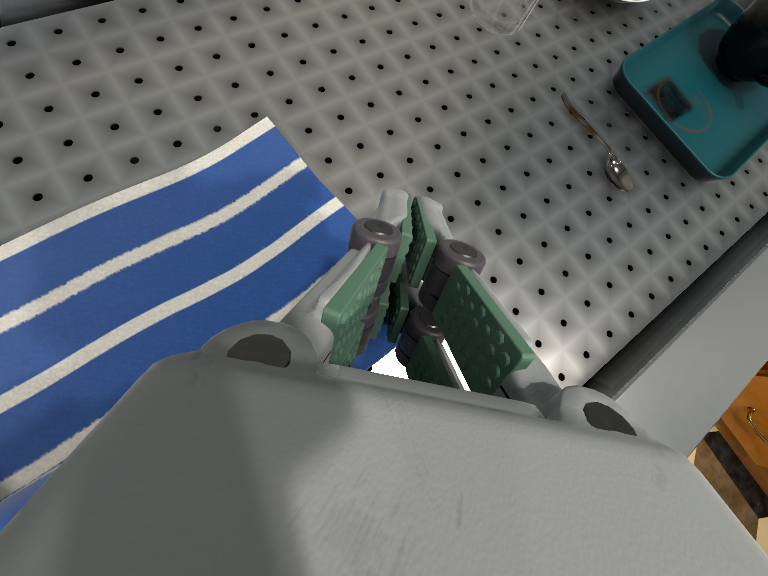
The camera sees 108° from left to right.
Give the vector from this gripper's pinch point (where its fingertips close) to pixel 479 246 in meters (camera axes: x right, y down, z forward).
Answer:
(0.087, -0.027, 0.143)

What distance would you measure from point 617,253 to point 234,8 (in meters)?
0.470

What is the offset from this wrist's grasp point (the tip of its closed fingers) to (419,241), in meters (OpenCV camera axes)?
(0.006, -0.003, -0.028)

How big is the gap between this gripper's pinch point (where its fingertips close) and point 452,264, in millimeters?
48

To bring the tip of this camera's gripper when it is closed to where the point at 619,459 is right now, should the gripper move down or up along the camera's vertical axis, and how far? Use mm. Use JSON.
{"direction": "down", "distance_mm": 37}

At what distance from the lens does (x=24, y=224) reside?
0.691ft

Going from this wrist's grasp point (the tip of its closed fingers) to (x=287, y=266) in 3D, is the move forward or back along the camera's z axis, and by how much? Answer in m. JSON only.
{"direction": "forward", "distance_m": 0.106}

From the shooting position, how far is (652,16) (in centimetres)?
39.6

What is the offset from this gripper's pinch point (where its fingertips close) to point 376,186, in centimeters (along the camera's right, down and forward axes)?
(-1.4, -8.3, 13.8)

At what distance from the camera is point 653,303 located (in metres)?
0.291

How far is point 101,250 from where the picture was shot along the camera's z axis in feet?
0.705

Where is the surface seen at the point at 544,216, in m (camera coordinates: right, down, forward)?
(0.168, -0.075, 0.292)

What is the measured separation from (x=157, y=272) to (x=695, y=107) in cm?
64.3

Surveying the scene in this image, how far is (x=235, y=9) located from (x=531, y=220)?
370 millimetres

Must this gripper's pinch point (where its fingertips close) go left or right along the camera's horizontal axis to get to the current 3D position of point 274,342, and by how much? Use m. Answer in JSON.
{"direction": "left", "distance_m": 0.022}

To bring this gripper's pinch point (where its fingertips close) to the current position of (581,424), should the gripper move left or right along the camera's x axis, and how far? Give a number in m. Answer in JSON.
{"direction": "right", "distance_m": 0.025}

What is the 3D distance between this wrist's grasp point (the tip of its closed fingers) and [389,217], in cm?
3.4

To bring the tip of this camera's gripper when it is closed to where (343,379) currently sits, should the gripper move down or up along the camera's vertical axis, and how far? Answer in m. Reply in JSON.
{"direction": "down", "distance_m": 0.028}

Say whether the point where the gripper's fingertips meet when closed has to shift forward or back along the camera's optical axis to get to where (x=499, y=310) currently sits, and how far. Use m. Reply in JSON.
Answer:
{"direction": "back", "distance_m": 0.061}

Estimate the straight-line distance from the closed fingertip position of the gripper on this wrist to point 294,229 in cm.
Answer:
14.8
